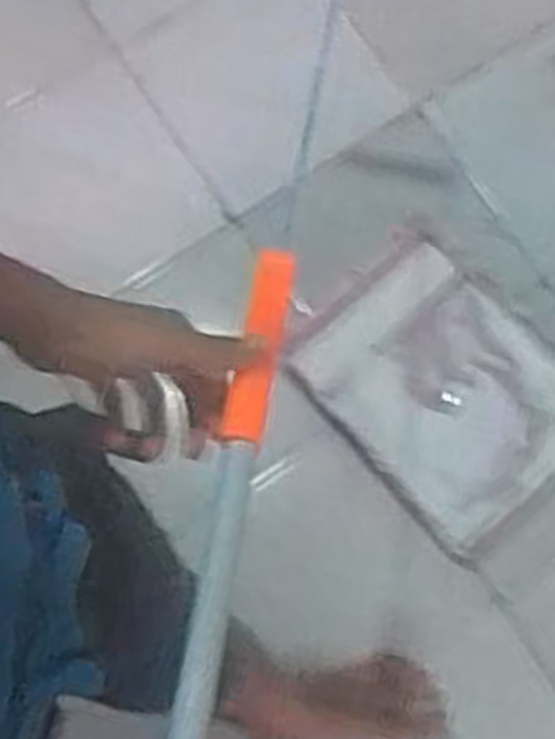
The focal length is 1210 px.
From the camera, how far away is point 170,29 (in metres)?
1.770

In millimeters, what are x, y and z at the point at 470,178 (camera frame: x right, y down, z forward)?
(270, -267, 1659)

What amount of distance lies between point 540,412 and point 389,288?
256 mm

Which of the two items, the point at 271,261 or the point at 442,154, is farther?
the point at 442,154

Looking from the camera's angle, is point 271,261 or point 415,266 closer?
point 271,261

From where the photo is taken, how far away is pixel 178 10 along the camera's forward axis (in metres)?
1.781

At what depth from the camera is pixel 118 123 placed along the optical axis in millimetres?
1712

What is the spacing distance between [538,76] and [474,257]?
0.301 meters

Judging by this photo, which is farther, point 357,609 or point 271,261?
point 357,609

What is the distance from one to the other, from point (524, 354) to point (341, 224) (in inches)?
11.83

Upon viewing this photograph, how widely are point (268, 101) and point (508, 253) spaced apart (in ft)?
1.344

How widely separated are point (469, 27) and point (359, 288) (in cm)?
45.4

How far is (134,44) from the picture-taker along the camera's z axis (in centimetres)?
174.7

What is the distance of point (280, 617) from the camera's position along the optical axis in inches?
61.15

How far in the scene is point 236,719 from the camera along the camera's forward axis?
4.255ft

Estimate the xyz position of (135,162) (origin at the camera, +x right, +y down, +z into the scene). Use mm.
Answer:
(-195, -288, 1688)

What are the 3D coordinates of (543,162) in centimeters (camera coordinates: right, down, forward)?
(37.6, -29.3, 167.3)

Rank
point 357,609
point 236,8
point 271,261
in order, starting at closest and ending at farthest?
point 271,261, point 357,609, point 236,8

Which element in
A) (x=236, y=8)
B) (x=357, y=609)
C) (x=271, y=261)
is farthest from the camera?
(x=236, y=8)

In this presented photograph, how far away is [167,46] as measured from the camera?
1754 millimetres

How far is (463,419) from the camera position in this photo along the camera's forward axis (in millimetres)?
1551

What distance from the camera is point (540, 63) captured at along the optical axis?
167.7 centimetres

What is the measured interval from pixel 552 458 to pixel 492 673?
0.280 m
